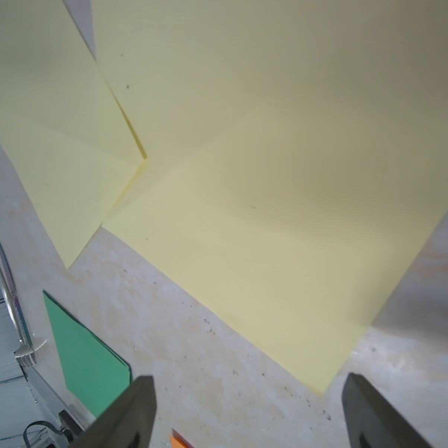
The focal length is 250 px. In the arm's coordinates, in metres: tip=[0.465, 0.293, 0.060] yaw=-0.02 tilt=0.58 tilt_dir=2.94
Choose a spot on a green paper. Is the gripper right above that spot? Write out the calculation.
Green paper: pixel (98, 374)
Going straight down, the gripper lands at: (298, 315)
Error right in the image ≈ -0.266 m
Error up in the image ≈ -0.195 m
Image right, in the arm's axes = (cos(yaw), sin(yaw)) = (cos(-0.02), sin(-0.02)) = (1.000, -0.020)
Image up, in the arm's axes = (-sin(yaw), cos(yaw)) = (0.020, 1.000)
Move = error right * image right + error up * image up = -0.266 * (1.000, -0.020) + (-0.195) * (0.020, 1.000) = (-0.270, -0.190) m
Goal = tip + move = (0.465, 0.293) + (-0.270, -0.190) = (0.195, 0.103) m
Distance to move = sqrt((-0.270)^2 + (-0.190)^2) = 0.330 m
Lined up (within 0.02 m)? 0.330 >= 0.02, so no
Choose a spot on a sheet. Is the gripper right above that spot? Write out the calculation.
Sheet: pixel (43, 98)
Going straight down, the gripper lands at: (298, 315)
Error right in the image ≈ -0.219 m
Error up in the image ≈ 0.104 m
Image right, in the arm's axes = (cos(yaw), sin(yaw)) = (cos(-0.02), sin(-0.02)) = (1.000, -0.020)
Image up, in the arm's axes = (-sin(yaw), cos(yaw)) = (0.020, 1.000)
Move = error right * image right + error up * image up = -0.219 * (1.000, -0.020) + 0.104 * (0.020, 1.000) = (-0.217, 0.108) m
Goal = tip + move = (0.465, 0.293) + (-0.217, 0.108) = (0.248, 0.401) m
Distance to move = sqrt((-0.217)^2 + 0.108^2) = 0.242 m
Lined up (within 0.02 m)? 0.242 >= 0.02, so no
